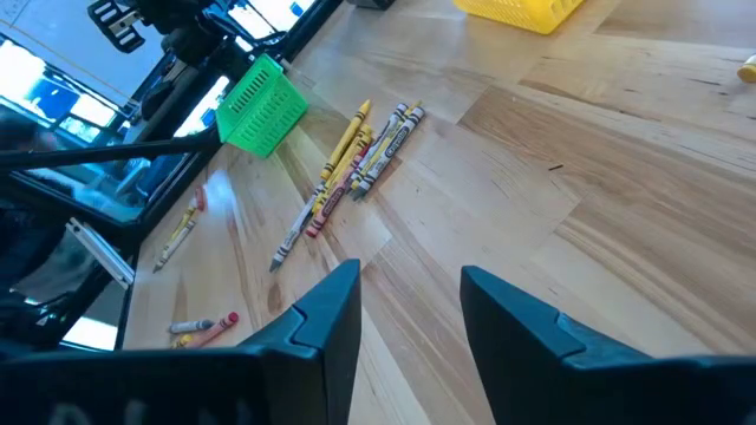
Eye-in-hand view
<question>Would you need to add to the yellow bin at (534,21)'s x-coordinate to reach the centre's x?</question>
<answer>No.</answer>
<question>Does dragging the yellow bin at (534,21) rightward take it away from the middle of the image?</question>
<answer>Yes.</answer>
